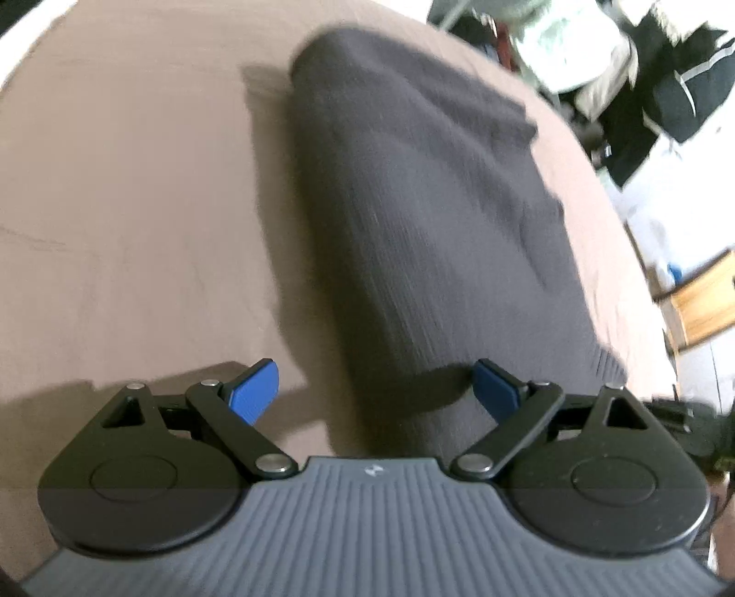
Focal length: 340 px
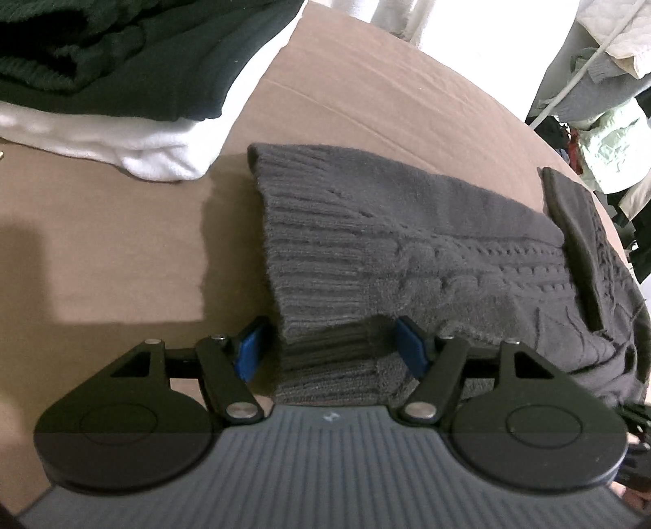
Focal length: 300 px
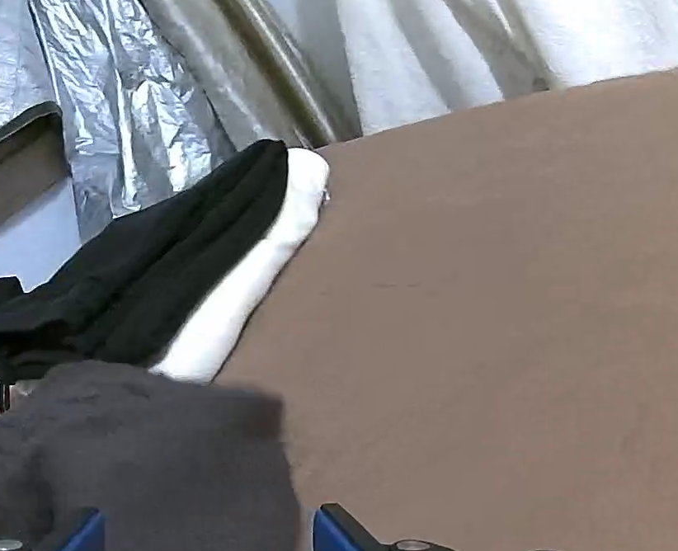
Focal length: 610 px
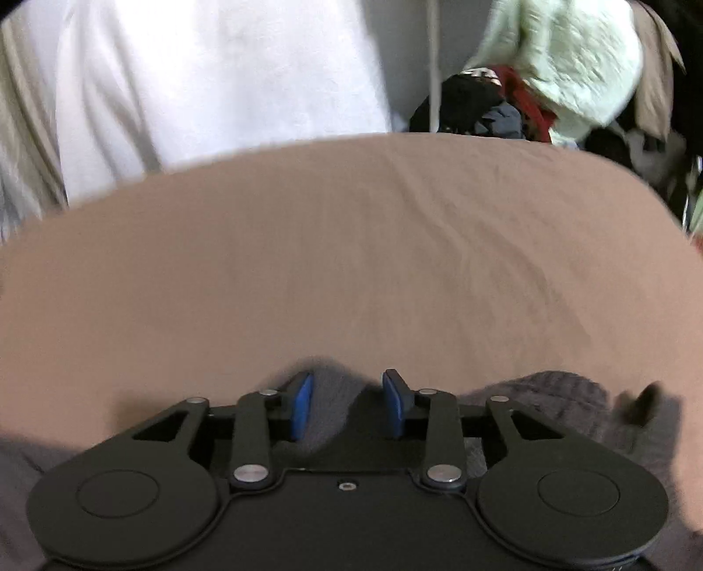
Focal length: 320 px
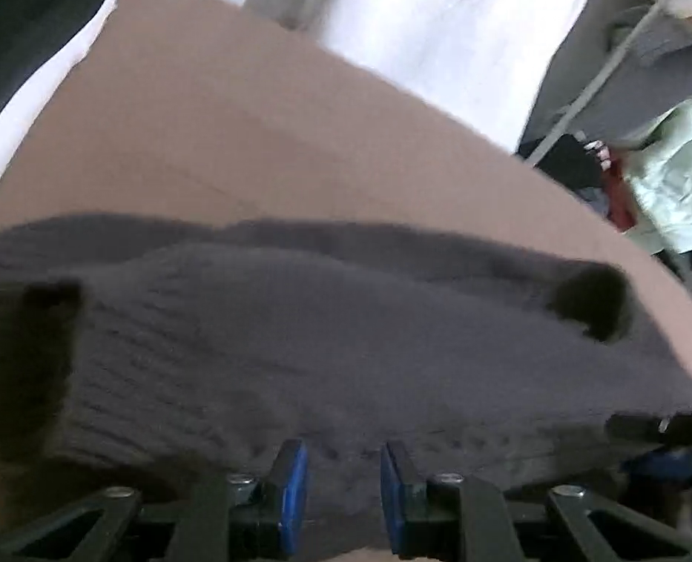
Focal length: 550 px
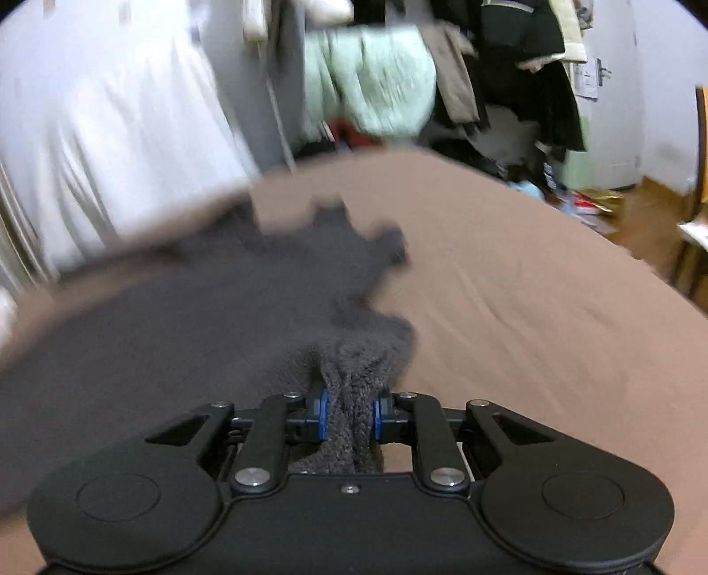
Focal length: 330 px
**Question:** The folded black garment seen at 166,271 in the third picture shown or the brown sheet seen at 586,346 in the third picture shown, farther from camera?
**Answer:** the folded black garment

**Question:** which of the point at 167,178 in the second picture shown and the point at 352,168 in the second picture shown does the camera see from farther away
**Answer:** the point at 352,168 in the second picture shown

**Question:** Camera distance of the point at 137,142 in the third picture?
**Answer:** 44.6 inches

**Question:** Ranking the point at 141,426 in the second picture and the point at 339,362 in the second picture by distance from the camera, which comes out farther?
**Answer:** the point at 339,362 in the second picture

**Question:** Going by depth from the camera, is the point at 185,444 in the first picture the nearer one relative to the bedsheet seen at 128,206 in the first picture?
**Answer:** yep

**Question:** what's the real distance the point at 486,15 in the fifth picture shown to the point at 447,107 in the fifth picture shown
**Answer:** 6.4 inches

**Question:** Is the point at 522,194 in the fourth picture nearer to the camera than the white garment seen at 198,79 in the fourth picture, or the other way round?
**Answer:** the point at 522,194 in the fourth picture

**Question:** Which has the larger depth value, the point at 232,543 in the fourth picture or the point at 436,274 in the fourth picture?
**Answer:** the point at 436,274 in the fourth picture

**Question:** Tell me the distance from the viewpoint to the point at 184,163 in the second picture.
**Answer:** 6.0 inches

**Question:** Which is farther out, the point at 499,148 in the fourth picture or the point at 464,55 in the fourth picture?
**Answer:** the point at 464,55 in the fourth picture

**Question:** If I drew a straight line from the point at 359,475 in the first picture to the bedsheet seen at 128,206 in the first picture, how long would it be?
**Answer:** 6.6 inches

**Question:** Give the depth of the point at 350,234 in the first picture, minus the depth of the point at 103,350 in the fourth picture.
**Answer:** -2.2 inches

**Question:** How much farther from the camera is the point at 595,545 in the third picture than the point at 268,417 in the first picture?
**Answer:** 3.8 inches

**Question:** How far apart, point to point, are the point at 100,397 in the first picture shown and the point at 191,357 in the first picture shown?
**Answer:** 1.9 inches

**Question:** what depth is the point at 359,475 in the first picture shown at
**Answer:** 2.4 inches

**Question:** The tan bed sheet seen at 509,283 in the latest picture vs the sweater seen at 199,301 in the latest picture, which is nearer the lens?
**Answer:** the tan bed sheet

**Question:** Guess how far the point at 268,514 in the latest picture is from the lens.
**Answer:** 1.9 inches

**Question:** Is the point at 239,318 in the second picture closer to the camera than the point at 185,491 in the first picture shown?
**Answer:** nope

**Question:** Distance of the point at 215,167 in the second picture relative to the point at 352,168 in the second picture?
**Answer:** 3.5 inches

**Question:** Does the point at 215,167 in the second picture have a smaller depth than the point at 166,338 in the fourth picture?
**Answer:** yep

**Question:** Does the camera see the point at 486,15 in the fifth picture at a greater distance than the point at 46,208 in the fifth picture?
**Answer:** yep

